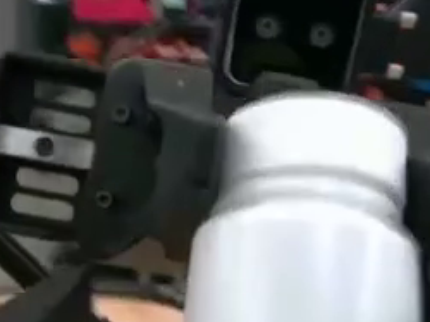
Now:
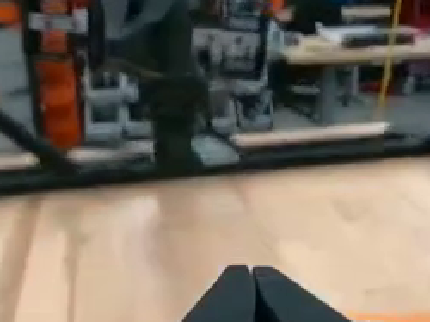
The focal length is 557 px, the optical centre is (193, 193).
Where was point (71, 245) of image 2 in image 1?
out of view
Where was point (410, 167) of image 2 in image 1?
out of view
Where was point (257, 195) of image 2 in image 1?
out of view
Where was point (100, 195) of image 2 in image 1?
out of view
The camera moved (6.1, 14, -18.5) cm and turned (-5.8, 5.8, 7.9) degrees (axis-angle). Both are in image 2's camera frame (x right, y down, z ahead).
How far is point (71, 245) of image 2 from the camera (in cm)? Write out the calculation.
Match in image 1: out of view, so can't triangulate
Estimated depth ≈ 55.5 cm
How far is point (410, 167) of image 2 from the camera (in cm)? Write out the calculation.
Match in image 1: out of view, so can't triangulate
Estimated depth ≈ 72.6 cm
